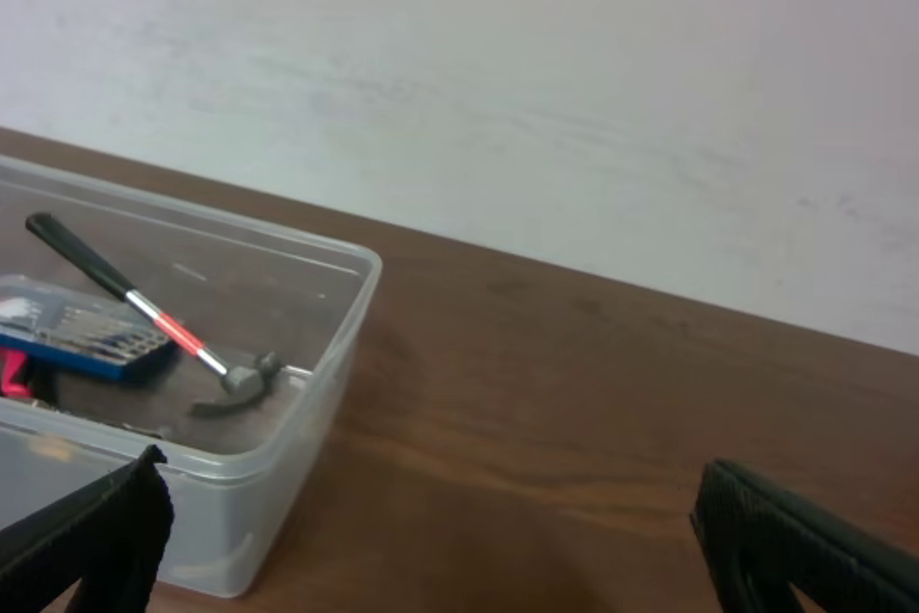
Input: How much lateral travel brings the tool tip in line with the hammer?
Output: left by 11.4 cm
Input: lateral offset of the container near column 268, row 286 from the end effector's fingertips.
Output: left by 10.5 cm
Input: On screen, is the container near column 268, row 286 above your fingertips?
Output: yes
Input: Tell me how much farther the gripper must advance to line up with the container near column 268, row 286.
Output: 25.8 cm
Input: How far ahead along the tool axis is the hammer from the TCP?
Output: 21.8 cm
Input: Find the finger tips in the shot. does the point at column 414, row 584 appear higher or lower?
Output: lower
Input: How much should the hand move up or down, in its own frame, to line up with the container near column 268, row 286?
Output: down by 6.8 cm
